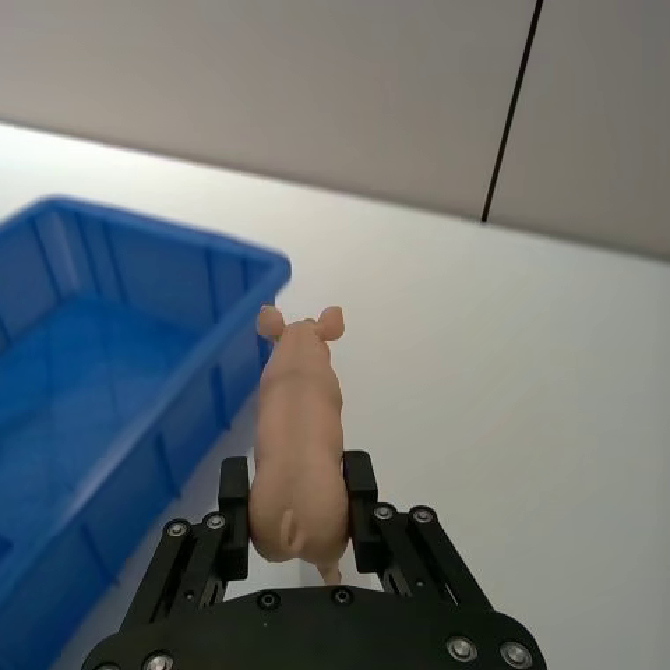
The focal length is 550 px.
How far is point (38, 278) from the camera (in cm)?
35.7
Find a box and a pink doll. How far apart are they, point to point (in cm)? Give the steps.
Box: pixel (157, 239), depth ~ 32.4 cm
Pink doll: pixel (298, 419), depth ~ 16.6 cm
Gap in the image plane ~ 11.3 cm
Depth gap = 32.4 - 16.6 = 15.8 cm
Total distance = sqrt(gap in the image plane**2 + depth gap**2) = sqrt(11.3**2 + 15.8**2) = 19.4 cm
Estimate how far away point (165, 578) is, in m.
0.131
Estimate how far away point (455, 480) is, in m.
0.275
